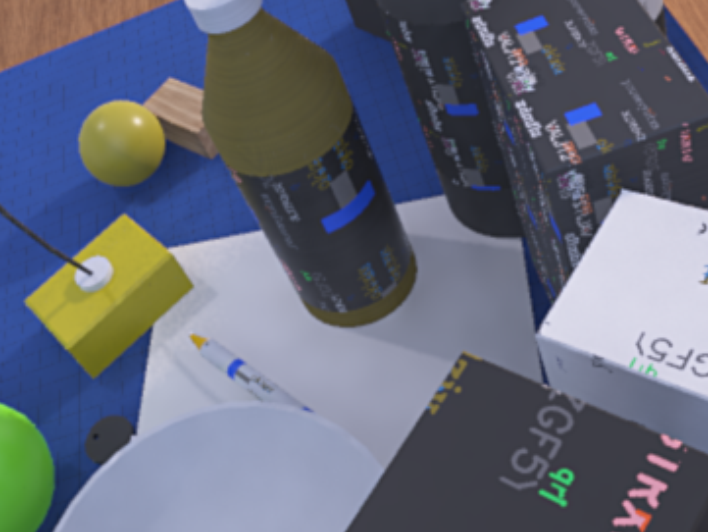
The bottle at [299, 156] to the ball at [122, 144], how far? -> 0.220 m
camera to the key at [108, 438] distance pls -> 0.540 m
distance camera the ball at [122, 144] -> 0.625 m
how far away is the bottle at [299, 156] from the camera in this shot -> 0.444 m
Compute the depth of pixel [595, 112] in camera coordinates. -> 0.351 m
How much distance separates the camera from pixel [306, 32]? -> 0.714 m
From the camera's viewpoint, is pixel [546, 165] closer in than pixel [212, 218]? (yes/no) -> yes
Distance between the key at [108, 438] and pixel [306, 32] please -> 0.327 m
